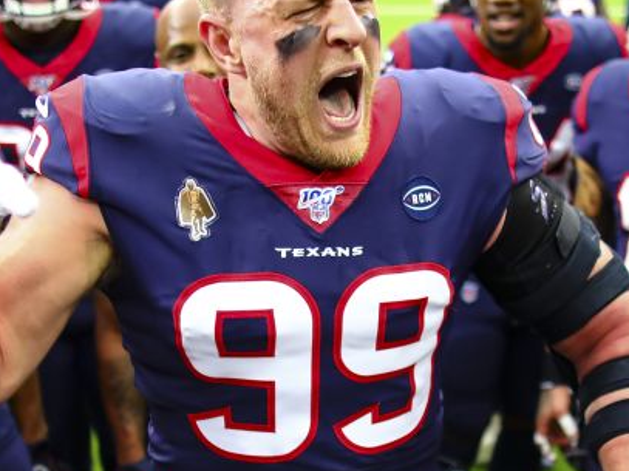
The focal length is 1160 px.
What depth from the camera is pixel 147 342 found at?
82.3 inches

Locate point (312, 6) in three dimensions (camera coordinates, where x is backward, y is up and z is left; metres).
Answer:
(-2.04, 0.39, 0.00)

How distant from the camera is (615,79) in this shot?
11.6 feet

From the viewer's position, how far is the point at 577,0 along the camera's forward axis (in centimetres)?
690

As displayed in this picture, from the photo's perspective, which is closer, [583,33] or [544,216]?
[544,216]

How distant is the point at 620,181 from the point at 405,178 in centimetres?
143

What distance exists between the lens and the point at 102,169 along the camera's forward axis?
2.05 metres

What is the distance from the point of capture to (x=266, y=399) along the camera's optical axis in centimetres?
206

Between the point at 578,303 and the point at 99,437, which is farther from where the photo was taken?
the point at 99,437

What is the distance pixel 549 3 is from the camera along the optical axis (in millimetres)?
4890

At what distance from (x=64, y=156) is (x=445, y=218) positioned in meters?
0.69

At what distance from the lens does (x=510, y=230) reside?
2.26 meters

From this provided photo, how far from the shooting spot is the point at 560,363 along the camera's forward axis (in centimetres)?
244

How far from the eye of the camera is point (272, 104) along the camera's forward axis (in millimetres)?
2055

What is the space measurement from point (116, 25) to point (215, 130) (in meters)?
2.91

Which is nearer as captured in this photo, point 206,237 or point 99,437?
point 206,237

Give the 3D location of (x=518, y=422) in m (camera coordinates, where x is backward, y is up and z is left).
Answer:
(-4.02, -0.66, -0.72)

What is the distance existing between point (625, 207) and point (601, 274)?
113 cm

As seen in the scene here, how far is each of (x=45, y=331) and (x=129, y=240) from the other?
22cm

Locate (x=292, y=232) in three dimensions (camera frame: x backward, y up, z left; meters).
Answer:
(-2.05, 0.00, 0.04)

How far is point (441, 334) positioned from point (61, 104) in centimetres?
83
